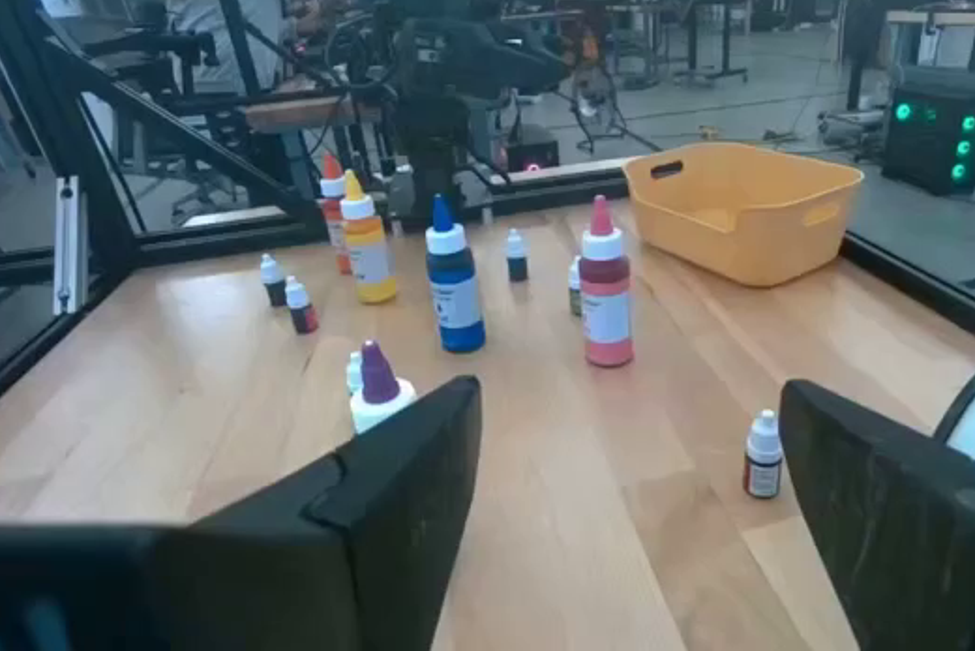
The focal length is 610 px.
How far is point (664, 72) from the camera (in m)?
3.87
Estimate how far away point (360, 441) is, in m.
0.08
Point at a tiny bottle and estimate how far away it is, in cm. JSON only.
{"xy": [764, 453], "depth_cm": 29.7}
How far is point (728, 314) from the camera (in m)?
0.47
